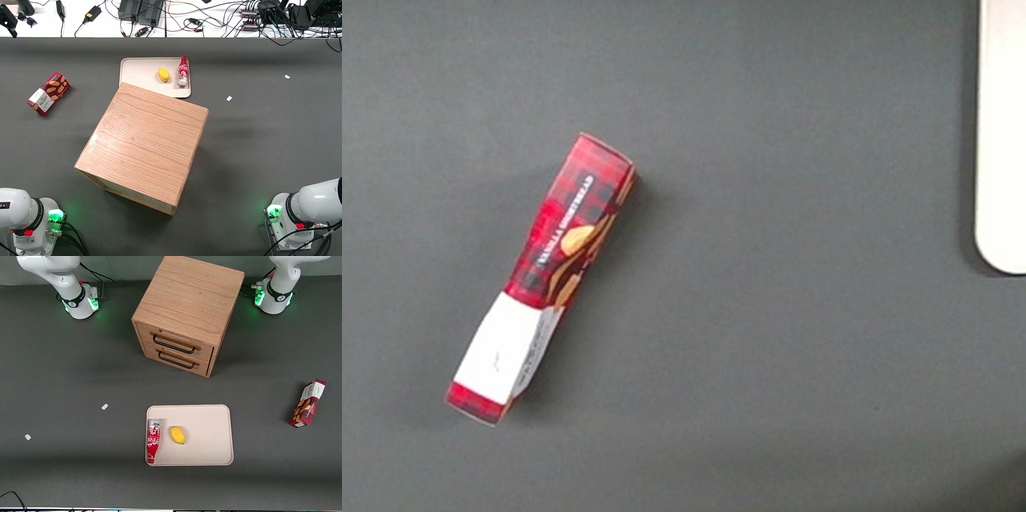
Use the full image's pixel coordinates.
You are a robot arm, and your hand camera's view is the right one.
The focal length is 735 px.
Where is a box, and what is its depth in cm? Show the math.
Pixel: (545, 279)
Edge pixels: (473, 416), (611, 148)
Apparent size = sqrt((611 - 473)^2 + (416 - 148)^2) = 301 px
True size ≈ 22.0 cm
Distance = focal length * true size / apparent size = 735 * 22.0 / 301 = 53.7 cm
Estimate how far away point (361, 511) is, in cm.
63.4
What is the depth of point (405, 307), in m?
0.61
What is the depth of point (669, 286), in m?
0.60
